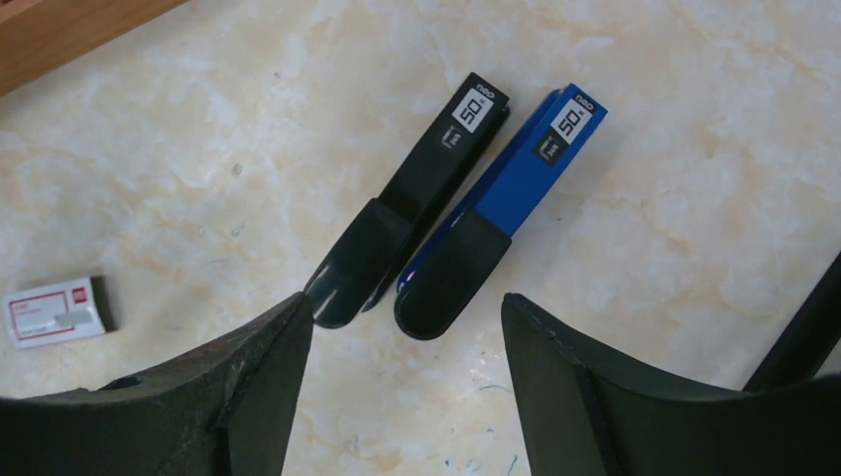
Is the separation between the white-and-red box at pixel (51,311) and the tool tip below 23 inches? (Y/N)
Y.
